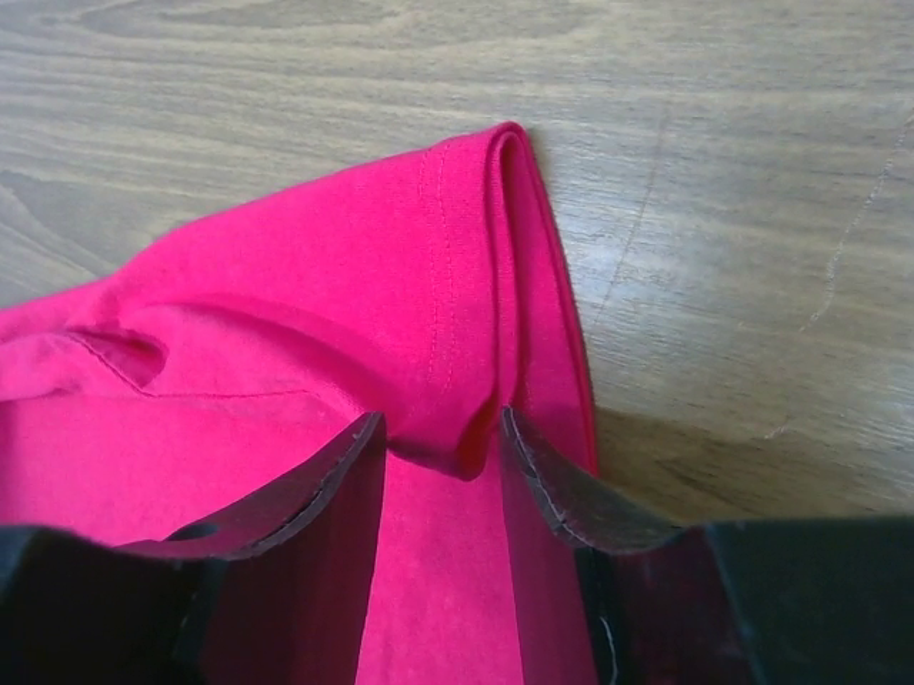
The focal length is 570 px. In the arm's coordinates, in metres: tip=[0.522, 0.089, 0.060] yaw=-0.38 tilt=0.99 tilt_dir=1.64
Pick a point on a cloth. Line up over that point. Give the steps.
Cloth: at (397, 286)
Going straight down, the gripper lands at: (471, 412)
Gap right in the image ≈ -0.026 m
Gap up in the image ≈ 0.037 m
Image right, in the arm's axes = (cos(yaw), sin(yaw)) = (cos(-0.38), sin(-0.38)) = (0.929, -0.371)
Image up, in the arm's axes = (-sin(yaw), cos(yaw)) = (0.371, 0.929)
Move = gap right * image right + gap up * image up = -0.026 * (0.929, -0.371) + 0.037 * (0.371, 0.929) = (-0.010, 0.044) m
Target = tip + move = (0.522, 0.089) + (-0.010, 0.044) = (0.512, 0.133) m
Distance to move = sqrt((-0.010)^2 + 0.044^2) = 0.045 m
Lined up to begin with (within 0.02 m)? 0.045 >= 0.02, so no
